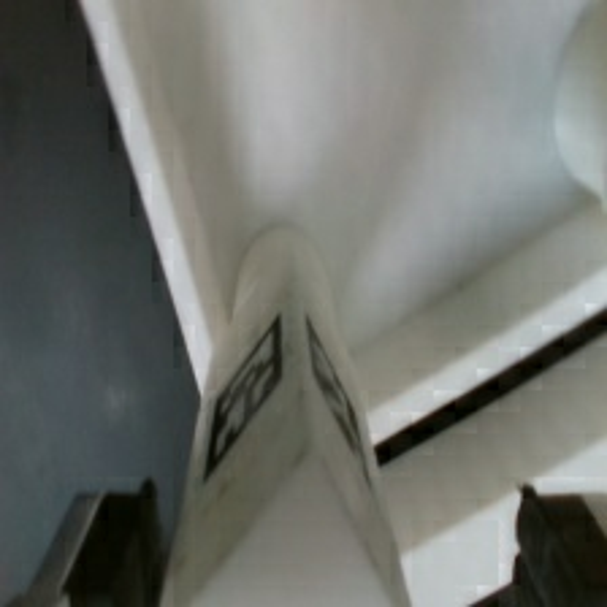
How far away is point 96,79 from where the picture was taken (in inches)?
5.26

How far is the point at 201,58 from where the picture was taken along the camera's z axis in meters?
0.133

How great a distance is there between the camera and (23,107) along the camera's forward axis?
13.3 cm

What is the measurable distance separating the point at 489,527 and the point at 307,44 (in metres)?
0.107

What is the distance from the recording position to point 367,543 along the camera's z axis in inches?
2.74

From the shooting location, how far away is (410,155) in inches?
5.69

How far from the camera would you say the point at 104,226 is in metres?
0.142

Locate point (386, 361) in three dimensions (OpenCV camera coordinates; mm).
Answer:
(28, 13, 155)

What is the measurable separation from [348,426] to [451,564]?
7.4 cm

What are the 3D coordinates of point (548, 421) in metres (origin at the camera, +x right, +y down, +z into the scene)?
(0.083, 0.024, 0.149)

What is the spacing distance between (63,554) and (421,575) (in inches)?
4.39

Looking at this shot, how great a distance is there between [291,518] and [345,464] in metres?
0.014

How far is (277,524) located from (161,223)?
69 mm

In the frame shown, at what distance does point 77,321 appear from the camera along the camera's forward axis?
0.147 metres

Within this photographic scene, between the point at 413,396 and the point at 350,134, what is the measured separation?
0.053 meters

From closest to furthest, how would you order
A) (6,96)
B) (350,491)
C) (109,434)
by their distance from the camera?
(350,491) → (6,96) → (109,434)

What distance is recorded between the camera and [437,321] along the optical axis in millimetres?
154

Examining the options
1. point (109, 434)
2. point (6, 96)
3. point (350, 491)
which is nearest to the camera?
point (350, 491)

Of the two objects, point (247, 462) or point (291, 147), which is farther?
point (291, 147)

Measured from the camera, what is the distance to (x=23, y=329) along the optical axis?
0.146 m

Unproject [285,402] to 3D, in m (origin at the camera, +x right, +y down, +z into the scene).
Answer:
(-0.004, 0.011, 0.078)

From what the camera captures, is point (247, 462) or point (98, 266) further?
point (98, 266)

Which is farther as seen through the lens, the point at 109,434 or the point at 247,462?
the point at 109,434
